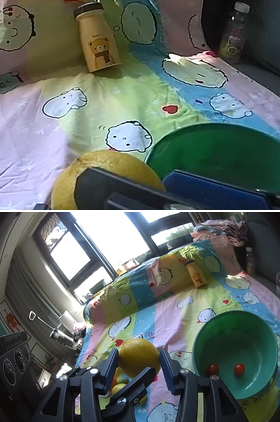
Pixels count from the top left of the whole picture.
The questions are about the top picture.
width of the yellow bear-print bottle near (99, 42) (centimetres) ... 6.8
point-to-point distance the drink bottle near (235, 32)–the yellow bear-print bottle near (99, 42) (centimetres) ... 36.8
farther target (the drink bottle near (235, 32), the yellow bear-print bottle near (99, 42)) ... drink bottle
